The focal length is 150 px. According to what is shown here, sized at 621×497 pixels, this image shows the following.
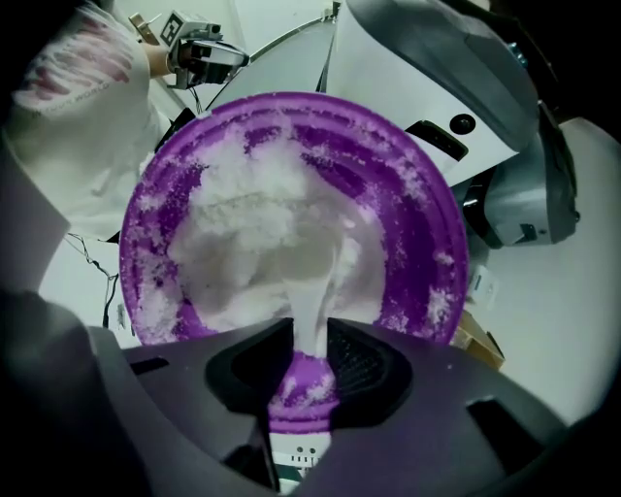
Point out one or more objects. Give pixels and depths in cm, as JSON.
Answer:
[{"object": "white scoop handle", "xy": [312, 292], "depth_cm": 10.9}]

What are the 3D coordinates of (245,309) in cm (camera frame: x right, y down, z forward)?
(-5.1, 5.0, 10.3)

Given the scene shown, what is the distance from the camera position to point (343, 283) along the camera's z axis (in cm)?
11.0

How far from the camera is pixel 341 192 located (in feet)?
0.35

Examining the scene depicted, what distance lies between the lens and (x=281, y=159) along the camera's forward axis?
0.08 m

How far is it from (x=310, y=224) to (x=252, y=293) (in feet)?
0.23

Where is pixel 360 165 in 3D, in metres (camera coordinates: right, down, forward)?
(0.027, -0.044, 0.071)

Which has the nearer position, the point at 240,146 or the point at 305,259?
the point at 240,146

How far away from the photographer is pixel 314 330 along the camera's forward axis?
0.11 meters

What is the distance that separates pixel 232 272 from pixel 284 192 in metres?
0.07

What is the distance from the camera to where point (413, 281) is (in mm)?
78

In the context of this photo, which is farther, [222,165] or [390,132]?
[222,165]

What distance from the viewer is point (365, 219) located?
107 millimetres

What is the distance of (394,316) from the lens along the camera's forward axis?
86mm

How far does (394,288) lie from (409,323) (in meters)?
0.03

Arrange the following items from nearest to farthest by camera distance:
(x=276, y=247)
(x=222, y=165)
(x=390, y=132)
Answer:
(x=390, y=132) → (x=222, y=165) → (x=276, y=247)

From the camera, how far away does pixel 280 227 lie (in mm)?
105

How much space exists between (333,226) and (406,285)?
0.219 feet
